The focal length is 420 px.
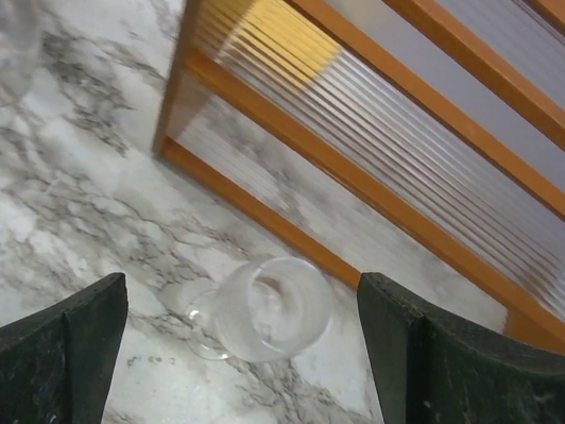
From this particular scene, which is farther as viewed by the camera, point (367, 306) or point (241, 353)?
point (241, 353)

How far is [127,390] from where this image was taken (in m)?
0.354

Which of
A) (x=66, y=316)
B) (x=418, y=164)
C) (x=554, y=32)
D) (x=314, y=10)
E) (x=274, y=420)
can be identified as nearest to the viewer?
(x=66, y=316)

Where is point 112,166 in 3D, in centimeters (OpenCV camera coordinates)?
(-17.1, -4.6, 41.3)

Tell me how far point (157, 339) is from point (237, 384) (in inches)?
3.45

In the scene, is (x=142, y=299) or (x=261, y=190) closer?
(x=142, y=299)

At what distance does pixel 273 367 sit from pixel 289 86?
29.2 centimetres

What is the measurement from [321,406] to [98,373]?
1.147ft

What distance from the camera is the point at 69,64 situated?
0.430 meters

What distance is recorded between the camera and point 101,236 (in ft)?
1.272

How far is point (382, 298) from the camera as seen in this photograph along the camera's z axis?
122 millimetres

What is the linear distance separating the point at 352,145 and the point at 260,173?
111 mm

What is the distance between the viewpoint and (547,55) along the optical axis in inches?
10.23

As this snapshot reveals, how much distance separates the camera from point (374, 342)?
130 millimetres

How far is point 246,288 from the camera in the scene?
0.806 feet

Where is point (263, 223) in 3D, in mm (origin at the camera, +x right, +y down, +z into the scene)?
(-20, 12, 435)

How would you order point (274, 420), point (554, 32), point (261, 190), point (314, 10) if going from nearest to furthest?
point (554, 32)
point (314, 10)
point (274, 420)
point (261, 190)

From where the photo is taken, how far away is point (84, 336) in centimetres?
10.7

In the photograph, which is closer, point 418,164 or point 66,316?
point 66,316

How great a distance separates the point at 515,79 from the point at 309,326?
0.573 feet

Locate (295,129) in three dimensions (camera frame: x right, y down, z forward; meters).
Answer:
(0.009, -0.061, 0.314)

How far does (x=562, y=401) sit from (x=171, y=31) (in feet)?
1.728

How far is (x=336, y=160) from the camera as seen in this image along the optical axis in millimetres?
321
